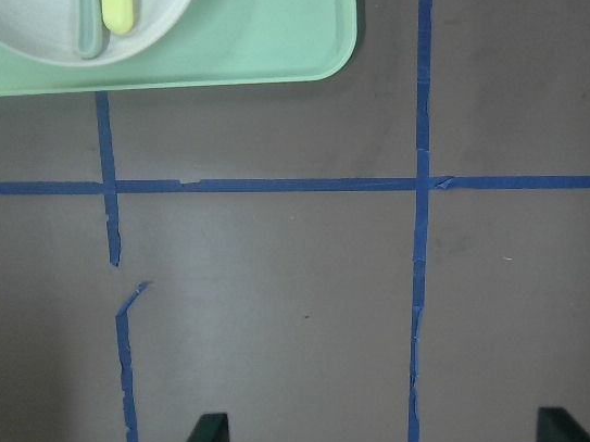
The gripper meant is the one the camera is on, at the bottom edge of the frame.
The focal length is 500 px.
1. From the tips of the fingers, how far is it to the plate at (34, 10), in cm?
37.9 cm.
